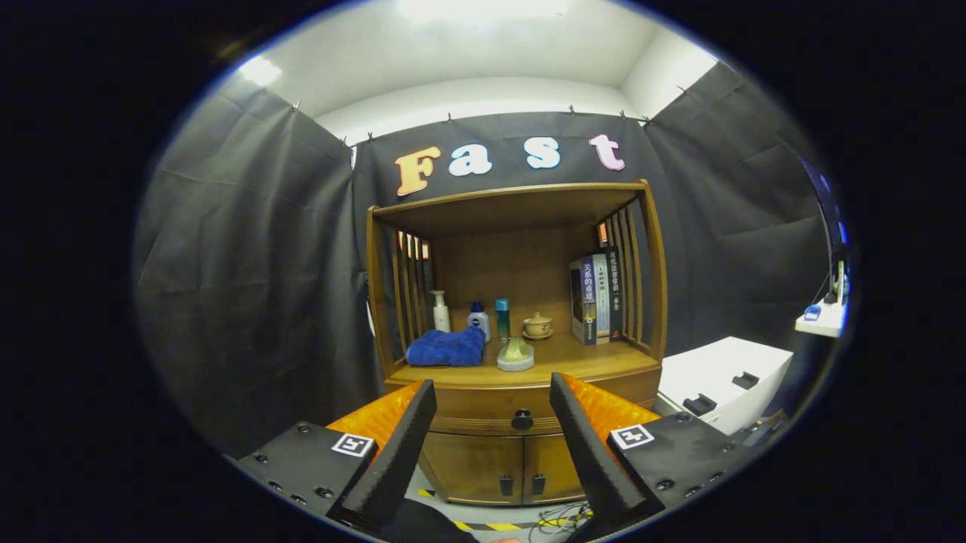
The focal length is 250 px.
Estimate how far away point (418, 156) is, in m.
1.41
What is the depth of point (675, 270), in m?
1.16
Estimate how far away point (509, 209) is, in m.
0.54
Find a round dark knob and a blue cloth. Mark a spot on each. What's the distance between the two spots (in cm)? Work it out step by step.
Round dark knob: pixel (521, 423), depth ≈ 38.6 cm
Blue cloth: pixel (444, 348), depth ≈ 54.0 cm
Offset in the image plane ≈ 20.8 cm
Depth offset = 54.0 − 38.6 = 15.4 cm
Distance = √(offset in the image plane² + depth offset²) = √(20.8² + 15.4²) = 25.9 cm
